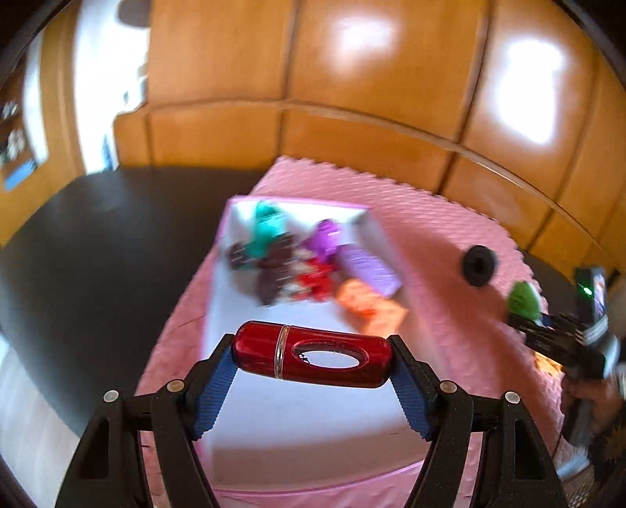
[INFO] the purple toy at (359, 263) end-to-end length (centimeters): 7.4
